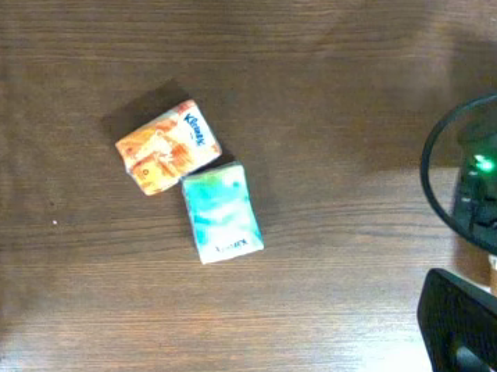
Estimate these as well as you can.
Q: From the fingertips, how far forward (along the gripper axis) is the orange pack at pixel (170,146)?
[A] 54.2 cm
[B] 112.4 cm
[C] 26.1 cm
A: [C] 26.1 cm
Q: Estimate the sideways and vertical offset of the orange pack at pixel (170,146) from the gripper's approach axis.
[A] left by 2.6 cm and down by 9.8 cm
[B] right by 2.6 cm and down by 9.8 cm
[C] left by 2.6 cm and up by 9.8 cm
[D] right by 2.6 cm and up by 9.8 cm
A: [A] left by 2.6 cm and down by 9.8 cm
